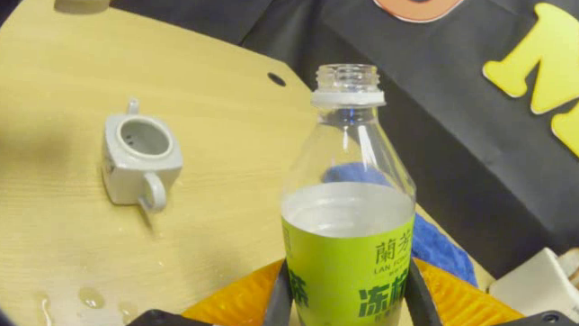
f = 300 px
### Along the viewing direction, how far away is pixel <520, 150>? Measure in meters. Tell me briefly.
Pixel <520, 150> has a depth from the camera of 0.458 meters.

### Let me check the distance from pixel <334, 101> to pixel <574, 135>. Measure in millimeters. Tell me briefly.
The segment joining pixel <334, 101> and pixel <574, 135> has a length of 622 millimeters.

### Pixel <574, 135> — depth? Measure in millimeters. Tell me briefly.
Pixel <574, 135> sits 376 millimeters from the camera.

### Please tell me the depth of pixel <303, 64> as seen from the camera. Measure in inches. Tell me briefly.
Relative to the camera, pixel <303, 64> sits at a depth of 33.1 inches.

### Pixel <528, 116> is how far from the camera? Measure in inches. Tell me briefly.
Looking through the camera, pixel <528, 116> is about 17.7 inches away.

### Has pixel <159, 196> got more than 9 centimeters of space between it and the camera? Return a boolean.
true

